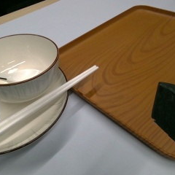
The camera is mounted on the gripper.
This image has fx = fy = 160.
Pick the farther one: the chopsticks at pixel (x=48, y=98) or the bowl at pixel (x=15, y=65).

bowl

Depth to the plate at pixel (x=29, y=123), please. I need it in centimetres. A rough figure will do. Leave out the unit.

20

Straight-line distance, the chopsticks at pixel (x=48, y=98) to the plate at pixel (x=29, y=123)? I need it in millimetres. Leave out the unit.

44

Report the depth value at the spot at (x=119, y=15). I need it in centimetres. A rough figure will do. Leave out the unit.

44

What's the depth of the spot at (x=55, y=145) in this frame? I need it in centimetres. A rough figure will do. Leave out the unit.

19

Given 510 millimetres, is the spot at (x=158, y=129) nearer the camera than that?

Yes

